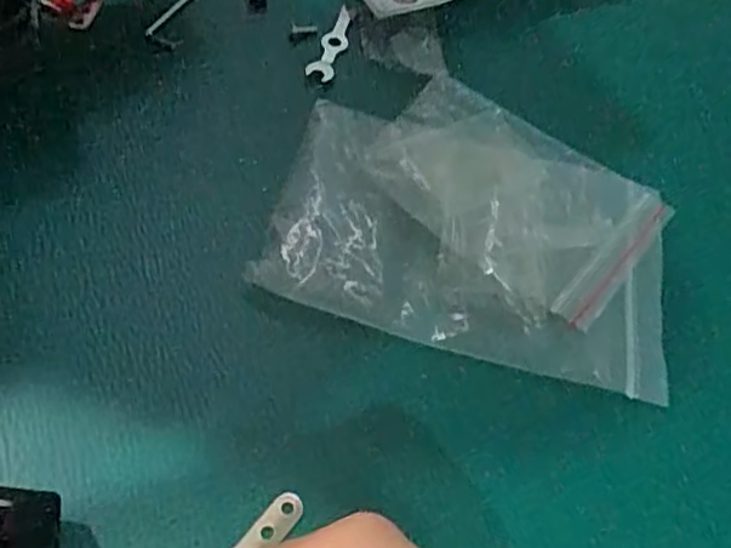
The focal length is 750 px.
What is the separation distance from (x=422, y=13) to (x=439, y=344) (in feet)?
0.647

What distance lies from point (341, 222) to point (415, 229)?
3.1 cm

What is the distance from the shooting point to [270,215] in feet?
1.017

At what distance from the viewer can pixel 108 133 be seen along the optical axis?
338 millimetres

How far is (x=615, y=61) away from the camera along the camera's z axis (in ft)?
1.298

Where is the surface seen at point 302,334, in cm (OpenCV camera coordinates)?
(-2.5, 2.4, 29.7)

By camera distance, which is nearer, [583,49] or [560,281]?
[560,281]

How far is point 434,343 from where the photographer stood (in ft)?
0.941

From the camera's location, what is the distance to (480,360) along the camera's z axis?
28.3 cm

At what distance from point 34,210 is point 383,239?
5.75 inches

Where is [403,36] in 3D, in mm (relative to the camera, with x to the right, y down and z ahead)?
(19, -121, 385)

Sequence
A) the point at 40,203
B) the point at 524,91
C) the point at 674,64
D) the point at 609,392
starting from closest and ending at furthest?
the point at 609,392 < the point at 40,203 < the point at 524,91 < the point at 674,64

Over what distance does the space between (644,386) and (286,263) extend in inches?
5.71

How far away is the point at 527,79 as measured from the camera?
14.57 inches

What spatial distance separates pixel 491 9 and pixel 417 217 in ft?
0.480

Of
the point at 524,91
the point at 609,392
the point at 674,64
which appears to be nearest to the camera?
the point at 609,392

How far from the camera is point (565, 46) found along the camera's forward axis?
0.392 metres

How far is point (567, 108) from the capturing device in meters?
0.367

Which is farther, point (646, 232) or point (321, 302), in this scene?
point (646, 232)

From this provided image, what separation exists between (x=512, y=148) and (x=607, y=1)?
14.8cm

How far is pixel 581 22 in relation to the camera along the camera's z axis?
1.336 ft

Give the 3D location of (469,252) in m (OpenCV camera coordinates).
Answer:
(0.042, -0.009, 0.305)

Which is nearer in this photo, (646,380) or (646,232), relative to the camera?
(646,380)
